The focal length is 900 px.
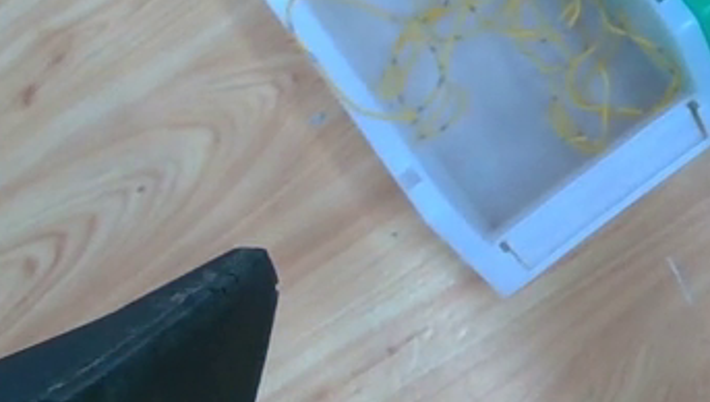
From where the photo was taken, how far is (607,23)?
0.38 metres

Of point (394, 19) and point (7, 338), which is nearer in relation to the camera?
point (394, 19)

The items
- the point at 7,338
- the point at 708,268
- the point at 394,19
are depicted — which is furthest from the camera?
the point at 7,338

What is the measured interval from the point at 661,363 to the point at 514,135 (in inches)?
4.66

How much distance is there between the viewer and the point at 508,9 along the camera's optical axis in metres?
0.39

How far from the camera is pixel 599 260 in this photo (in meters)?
0.38

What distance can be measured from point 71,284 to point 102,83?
0.303 feet

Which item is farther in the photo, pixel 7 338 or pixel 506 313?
pixel 7 338

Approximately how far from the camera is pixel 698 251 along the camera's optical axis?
371 millimetres

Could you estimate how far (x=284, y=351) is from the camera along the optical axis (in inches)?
16.30

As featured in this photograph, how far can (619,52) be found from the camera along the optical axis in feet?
1.24

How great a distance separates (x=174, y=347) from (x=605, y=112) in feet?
0.97

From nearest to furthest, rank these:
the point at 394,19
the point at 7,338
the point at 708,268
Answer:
the point at 708,268 → the point at 394,19 → the point at 7,338

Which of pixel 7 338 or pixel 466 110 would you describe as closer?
pixel 466 110

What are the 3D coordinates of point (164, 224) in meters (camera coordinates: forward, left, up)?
(0.428, 0.083, -0.010)

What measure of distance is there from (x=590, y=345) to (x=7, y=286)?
26.6 centimetres

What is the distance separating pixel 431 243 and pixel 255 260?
252mm

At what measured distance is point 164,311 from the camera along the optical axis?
119 millimetres

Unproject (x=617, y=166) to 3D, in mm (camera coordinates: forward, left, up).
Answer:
(340, -103, 13)

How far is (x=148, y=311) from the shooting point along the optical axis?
0.393ft

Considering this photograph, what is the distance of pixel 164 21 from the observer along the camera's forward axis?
429 millimetres

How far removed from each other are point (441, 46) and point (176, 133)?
0.13 m

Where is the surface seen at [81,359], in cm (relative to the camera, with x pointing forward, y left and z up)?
(10.3, 2.8, -1.7)
